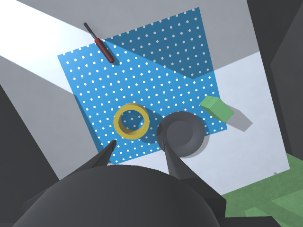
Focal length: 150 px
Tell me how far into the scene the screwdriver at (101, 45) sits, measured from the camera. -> That's 42.3 cm.
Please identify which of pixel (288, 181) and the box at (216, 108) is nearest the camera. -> The box at (216, 108) is in front.
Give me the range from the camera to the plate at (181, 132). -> Approximately 49.4 cm.
